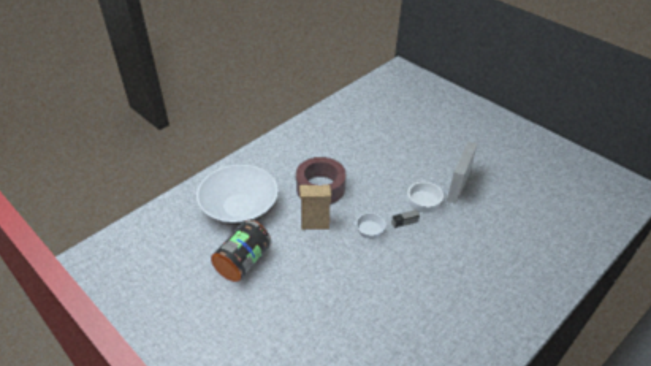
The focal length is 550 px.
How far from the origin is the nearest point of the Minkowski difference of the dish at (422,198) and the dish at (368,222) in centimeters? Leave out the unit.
8.3

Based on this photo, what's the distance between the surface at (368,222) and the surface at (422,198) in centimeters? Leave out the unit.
14.6

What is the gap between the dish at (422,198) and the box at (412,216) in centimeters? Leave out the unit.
1.5

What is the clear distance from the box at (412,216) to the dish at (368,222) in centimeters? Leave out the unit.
2.0

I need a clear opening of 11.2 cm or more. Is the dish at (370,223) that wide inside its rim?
no

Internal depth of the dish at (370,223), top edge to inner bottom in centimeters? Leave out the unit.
1.7

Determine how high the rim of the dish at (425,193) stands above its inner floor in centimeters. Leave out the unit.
2.3

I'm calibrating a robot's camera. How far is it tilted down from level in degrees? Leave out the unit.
44

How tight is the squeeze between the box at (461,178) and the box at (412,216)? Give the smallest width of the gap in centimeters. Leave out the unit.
9.0

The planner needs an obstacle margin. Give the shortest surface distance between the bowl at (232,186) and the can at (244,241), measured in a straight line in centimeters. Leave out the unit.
1.1

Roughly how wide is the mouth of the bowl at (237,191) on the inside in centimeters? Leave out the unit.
16.7

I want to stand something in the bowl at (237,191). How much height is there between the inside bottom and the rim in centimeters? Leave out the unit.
4.2

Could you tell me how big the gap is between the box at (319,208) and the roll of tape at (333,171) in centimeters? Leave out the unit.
3.7

